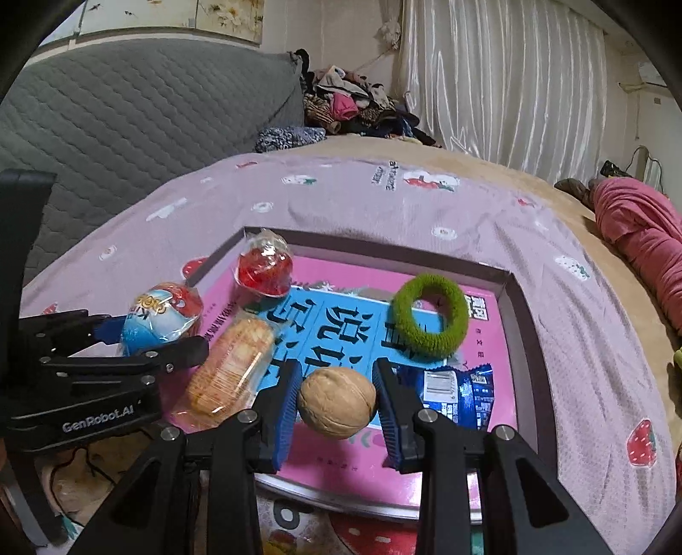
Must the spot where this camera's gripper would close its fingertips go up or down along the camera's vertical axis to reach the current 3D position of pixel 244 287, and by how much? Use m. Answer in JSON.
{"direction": "up", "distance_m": 0.045}

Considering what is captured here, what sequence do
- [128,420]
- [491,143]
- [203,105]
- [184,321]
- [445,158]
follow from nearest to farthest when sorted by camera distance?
[128,420], [184,321], [203,105], [445,158], [491,143]

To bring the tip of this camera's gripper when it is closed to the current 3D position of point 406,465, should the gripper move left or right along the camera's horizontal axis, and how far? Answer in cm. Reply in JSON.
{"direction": "right", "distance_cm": 1.7}

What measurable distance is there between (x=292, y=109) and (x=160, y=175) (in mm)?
932

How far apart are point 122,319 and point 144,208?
413mm

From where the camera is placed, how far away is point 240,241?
0.925 ft

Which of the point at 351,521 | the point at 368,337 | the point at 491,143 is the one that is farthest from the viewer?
the point at 491,143

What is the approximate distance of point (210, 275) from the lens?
0.794 ft

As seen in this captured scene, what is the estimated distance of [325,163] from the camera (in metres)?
0.605

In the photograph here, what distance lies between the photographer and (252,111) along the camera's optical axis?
2.854 ft

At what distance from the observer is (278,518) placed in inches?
4.13

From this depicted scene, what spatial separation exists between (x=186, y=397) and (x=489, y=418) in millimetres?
190

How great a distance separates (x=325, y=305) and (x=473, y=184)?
0.581 metres

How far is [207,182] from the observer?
1.626ft

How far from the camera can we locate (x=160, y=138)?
20.63 inches

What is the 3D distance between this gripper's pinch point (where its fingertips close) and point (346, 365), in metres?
0.057

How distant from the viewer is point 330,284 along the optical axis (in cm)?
25.2

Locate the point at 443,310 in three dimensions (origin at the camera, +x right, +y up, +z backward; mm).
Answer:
(95, -11, -225)

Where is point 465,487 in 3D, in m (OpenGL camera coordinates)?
(0.029, -0.043, -0.043)

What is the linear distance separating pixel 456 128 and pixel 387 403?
2392 millimetres

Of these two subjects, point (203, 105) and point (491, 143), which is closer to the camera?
point (203, 105)

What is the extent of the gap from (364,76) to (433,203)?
2.263m

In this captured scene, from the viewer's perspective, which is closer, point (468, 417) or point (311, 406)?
point (311, 406)

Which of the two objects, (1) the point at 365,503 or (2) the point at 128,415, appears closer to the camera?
(2) the point at 128,415

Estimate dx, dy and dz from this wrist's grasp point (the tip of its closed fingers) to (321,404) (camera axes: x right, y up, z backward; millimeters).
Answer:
(-8, -2, 38)

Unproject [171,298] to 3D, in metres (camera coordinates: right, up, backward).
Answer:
(-0.105, 0.000, -0.140)

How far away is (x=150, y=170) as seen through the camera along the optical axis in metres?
0.526
